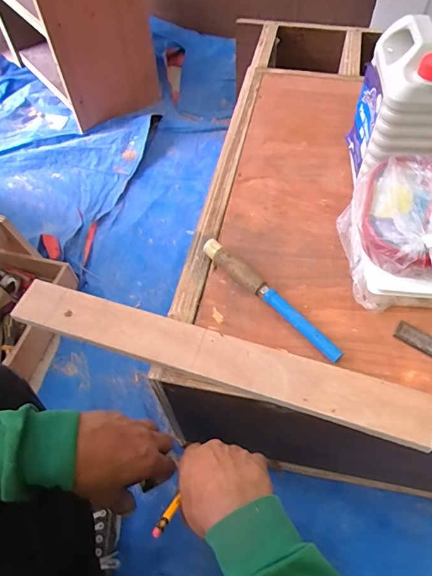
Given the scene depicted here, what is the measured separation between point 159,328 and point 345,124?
574mm

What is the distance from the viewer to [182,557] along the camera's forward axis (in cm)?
71.4

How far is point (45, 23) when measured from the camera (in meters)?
1.068

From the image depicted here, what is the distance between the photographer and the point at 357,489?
76.5 cm

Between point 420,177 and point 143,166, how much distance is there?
86.3 centimetres

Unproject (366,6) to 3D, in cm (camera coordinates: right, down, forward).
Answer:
(53.5, -100.0, 142.8)

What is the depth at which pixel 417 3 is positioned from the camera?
1403mm

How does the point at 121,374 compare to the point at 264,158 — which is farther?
the point at 121,374

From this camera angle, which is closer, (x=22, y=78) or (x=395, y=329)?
(x=395, y=329)

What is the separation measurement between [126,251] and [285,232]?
0.550 meters

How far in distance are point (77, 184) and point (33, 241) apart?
10.57 inches

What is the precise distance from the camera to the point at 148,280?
105.1 cm

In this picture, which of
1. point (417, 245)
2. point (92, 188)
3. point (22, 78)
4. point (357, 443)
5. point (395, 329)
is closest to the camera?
point (417, 245)

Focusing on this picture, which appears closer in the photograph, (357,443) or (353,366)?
(353,366)

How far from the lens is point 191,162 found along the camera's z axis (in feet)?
4.151

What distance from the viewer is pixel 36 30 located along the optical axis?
1546 millimetres

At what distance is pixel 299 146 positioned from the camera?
796 mm

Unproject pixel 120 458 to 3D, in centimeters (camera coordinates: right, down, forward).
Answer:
(-9.1, 16.3, 39.4)

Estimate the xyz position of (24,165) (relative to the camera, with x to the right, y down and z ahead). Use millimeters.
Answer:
(-591, -379, 1279)

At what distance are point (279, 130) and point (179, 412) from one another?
1.886 feet

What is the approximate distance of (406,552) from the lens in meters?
0.700

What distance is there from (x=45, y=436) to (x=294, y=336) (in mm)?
339

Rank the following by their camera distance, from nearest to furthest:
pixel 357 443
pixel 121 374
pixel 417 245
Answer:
pixel 417 245, pixel 357 443, pixel 121 374
